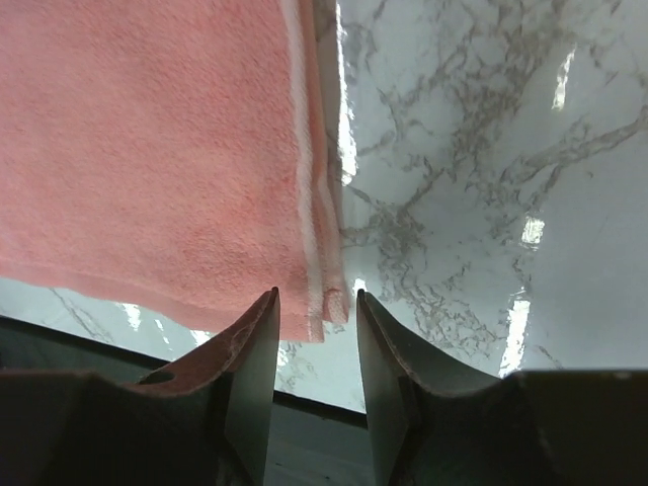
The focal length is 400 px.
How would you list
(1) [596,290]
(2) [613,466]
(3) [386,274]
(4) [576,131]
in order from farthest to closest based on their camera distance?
(3) [386,274], (1) [596,290], (4) [576,131], (2) [613,466]

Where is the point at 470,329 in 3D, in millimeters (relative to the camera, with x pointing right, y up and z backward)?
(58, -34, -156)

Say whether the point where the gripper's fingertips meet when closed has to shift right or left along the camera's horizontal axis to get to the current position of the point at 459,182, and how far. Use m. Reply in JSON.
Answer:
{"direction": "right", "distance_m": 0.046}

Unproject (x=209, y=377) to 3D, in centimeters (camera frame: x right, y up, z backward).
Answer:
(-2.1, -2.4, -7.2)

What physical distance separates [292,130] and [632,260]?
113mm

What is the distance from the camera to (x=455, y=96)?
114 mm

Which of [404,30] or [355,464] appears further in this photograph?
[355,464]

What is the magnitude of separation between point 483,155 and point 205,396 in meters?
0.103

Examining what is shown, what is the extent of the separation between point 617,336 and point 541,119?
0.081 metres

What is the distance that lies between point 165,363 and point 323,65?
22.4cm

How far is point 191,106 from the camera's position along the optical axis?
0.453ft

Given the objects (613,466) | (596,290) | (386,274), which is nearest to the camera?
(613,466)

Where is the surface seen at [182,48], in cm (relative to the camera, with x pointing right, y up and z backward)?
(-4.5, 6.4, -12.8)

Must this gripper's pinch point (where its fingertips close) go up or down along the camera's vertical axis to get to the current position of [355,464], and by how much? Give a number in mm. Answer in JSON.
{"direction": "down", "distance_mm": 111}

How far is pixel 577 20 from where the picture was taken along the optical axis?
9.5cm

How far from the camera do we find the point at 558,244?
12.5 cm

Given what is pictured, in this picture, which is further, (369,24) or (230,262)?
(230,262)

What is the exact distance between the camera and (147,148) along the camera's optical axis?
0.511ft

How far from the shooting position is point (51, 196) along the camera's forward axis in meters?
0.194

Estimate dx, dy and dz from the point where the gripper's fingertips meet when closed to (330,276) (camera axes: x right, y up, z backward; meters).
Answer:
(0.005, 0.007, -0.012)

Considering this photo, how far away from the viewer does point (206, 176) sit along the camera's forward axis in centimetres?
15.2

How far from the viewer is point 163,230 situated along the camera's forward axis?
0.581 feet

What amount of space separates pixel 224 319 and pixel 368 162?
0.109 meters

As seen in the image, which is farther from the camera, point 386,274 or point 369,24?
point 386,274

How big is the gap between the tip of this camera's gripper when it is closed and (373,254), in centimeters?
2.8

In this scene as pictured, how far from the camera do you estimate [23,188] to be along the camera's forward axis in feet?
0.652

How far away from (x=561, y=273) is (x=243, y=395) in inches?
4.29
